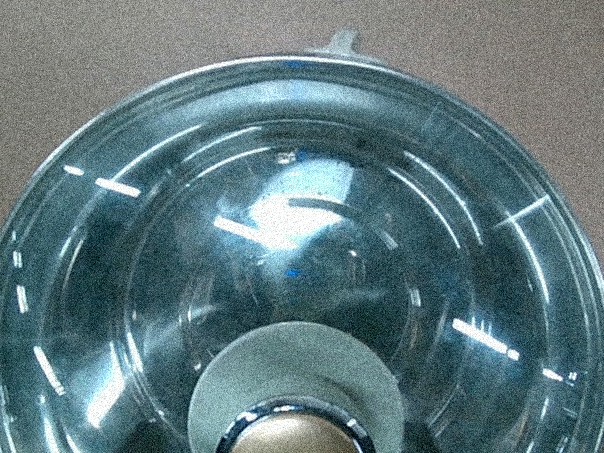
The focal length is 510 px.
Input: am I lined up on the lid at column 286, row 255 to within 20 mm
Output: no
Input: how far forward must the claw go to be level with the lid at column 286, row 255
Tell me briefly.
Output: Something like 67 mm.
